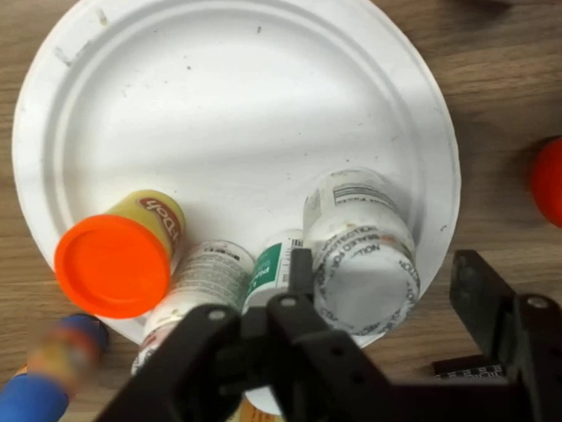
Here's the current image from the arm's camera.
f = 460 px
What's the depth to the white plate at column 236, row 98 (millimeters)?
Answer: 226 millimeters.
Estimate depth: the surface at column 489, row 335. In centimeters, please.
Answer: 13.2 centimeters.
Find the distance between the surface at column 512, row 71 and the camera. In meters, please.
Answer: 0.210 meters.
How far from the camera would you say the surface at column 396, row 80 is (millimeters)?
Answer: 198 millimeters.
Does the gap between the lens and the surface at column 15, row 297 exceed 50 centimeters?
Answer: No.
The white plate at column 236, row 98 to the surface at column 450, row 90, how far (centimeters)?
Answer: 10.3 centimeters.
